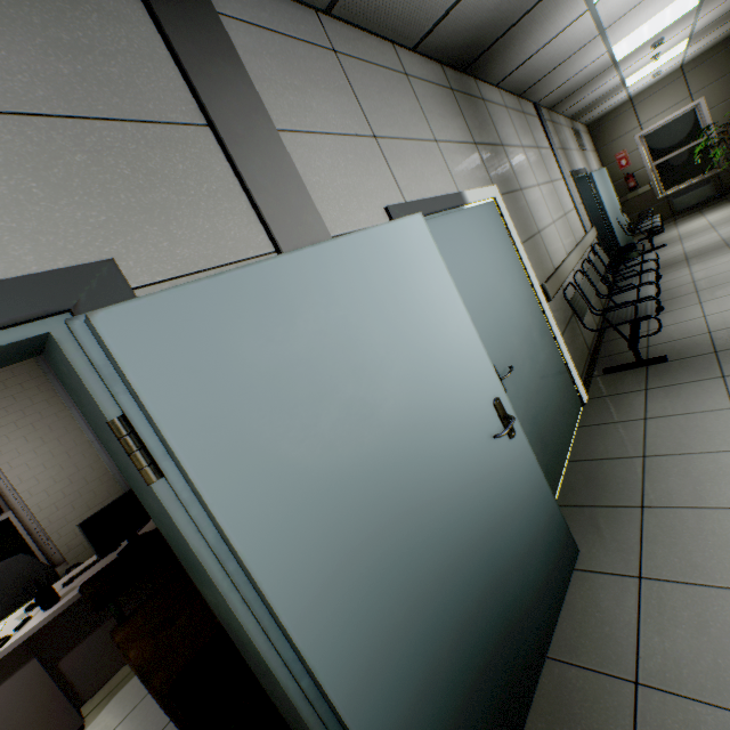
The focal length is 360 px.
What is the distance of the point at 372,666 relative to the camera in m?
1.08

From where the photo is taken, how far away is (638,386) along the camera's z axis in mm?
3324

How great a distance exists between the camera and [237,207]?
1300 mm

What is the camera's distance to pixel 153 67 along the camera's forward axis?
1.21 metres

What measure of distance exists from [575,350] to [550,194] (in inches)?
92.1

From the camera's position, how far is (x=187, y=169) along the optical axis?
3.93ft

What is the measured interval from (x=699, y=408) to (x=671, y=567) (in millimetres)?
1481

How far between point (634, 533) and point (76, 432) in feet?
19.5

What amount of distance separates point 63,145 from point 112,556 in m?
3.49

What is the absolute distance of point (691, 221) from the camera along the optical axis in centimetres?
852

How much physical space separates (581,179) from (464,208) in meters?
6.61

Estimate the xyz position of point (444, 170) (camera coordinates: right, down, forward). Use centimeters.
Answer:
(57, -140, 263)

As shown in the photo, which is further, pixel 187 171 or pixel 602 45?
pixel 602 45

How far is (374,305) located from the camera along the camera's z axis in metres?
1.41

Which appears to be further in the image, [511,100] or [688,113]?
[688,113]

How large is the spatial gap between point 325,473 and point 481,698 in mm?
1062

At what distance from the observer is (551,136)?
573 centimetres

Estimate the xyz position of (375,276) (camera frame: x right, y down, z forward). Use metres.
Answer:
(0.04, -0.35, 1.45)

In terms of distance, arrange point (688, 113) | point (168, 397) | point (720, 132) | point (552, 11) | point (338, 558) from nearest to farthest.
point (168, 397)
point (338, 558)
point (552, 11)
point (720, 132)
point (688, 113)

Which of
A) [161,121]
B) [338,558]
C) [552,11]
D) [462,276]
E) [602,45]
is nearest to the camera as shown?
[338,558]

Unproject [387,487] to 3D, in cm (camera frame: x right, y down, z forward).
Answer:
(8, 42, 126)

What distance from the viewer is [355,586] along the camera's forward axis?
1102mm

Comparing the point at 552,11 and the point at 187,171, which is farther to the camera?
the point at 552,11
